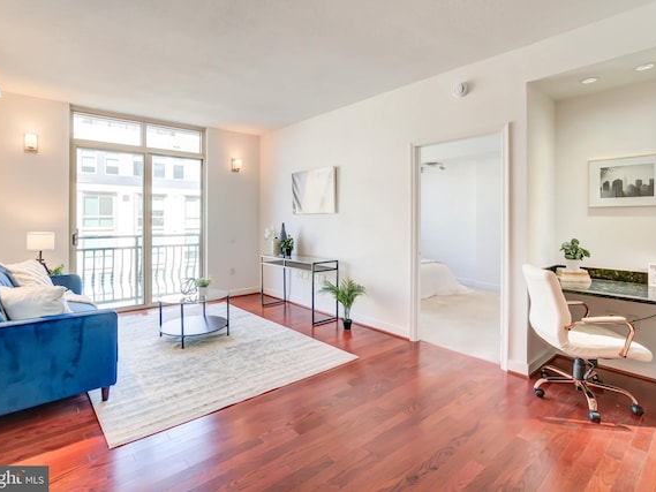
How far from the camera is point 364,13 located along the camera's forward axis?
246 cm

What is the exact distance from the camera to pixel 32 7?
2.46 m

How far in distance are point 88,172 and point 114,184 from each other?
0.34m

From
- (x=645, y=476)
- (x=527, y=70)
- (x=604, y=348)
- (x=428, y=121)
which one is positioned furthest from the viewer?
(x=428, y=121)

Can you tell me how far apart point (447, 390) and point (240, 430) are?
5.12 ft

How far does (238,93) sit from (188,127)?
1.87 metres

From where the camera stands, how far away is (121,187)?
5.10 metres

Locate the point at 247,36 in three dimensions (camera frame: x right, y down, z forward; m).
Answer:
(-0.64, -1.67, 2.80)

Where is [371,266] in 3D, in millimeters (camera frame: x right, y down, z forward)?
(546, 256, 4295)

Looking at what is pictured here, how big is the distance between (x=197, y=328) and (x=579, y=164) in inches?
164

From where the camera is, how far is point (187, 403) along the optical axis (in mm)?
2532

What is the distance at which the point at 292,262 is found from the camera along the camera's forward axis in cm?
485

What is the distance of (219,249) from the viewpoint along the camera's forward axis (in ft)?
19.4

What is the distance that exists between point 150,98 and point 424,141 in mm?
3329

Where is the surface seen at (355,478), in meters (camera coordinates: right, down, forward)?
(0.14, 1.19, 1.78)

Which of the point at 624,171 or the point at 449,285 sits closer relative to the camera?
the point at 624,171

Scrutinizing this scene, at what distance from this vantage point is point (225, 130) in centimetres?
591

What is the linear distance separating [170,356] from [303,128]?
142 inches

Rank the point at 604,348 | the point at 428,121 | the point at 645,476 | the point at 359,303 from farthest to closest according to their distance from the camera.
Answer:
the point at 359,303, the point at 428,121, the point at 604,348, the point at 645,476

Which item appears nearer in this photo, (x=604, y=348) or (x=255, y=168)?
(x=604, y=348)

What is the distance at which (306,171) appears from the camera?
5226 millimetres

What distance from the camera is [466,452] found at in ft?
6.43

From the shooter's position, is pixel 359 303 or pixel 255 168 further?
pixel 255 168
